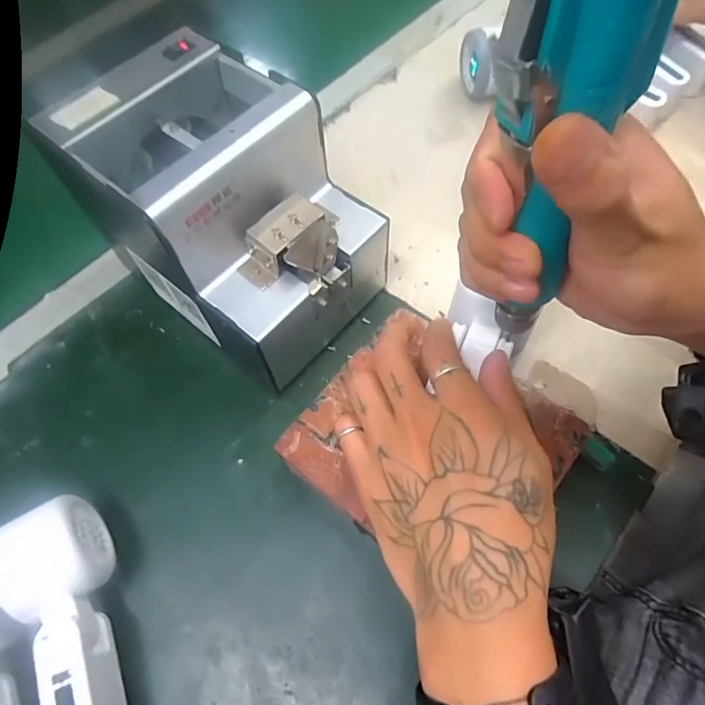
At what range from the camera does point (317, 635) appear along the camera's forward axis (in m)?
0.279

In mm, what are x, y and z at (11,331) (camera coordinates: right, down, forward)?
(-273, -17, 385)

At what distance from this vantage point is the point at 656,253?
18.6 cm

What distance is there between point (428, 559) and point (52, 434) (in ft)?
0.911

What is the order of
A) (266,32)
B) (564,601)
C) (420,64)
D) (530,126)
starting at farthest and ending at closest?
(266,32), (420,64), (564,601), (530,126)

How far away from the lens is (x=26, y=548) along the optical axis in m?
0.265

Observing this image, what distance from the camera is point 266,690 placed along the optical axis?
0.265 meters

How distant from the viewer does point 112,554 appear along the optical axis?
0.287m

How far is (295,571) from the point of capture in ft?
0.975

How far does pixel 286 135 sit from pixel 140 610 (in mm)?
300

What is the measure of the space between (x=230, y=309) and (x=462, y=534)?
0.593ft

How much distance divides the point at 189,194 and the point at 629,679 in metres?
0.448

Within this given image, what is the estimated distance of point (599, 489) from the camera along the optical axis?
0.999 ft

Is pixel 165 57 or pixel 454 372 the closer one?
pixel 454 372

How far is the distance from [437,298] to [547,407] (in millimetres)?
123

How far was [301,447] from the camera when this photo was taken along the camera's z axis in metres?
0.291

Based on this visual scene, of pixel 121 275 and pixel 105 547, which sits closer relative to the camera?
pixel 105 547

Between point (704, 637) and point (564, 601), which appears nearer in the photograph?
point (564, 601)

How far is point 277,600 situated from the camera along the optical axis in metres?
0.291

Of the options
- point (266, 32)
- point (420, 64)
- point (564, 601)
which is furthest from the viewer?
point (266, 32)

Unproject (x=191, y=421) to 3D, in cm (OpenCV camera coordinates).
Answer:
(-11.4, 4.9, 34.3)

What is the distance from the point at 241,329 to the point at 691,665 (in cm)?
38.2

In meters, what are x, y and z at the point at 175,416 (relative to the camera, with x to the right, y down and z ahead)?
(-0.127, 0.046, 0.346)
